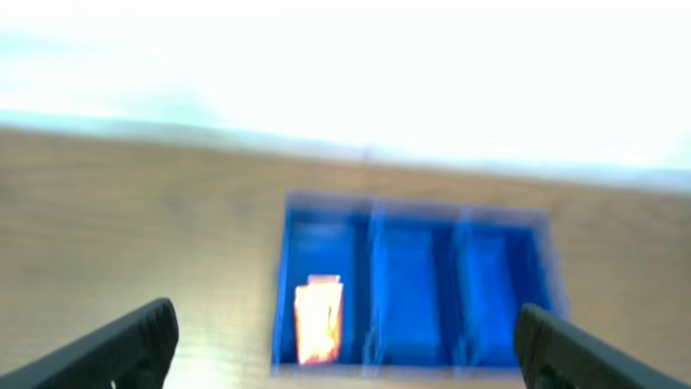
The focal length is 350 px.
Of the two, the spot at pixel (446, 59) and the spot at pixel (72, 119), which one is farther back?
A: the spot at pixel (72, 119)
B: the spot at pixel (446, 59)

A

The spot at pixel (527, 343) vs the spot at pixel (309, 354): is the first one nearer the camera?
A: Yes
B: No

A

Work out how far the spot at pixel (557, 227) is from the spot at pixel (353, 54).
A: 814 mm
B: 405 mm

B

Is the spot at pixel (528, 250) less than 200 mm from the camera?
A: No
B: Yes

A

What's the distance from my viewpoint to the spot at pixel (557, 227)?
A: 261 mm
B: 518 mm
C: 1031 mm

B

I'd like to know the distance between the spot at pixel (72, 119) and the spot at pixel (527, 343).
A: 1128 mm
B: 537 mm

B

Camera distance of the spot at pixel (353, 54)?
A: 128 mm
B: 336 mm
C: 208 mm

B

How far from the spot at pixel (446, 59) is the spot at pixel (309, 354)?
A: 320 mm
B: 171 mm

A

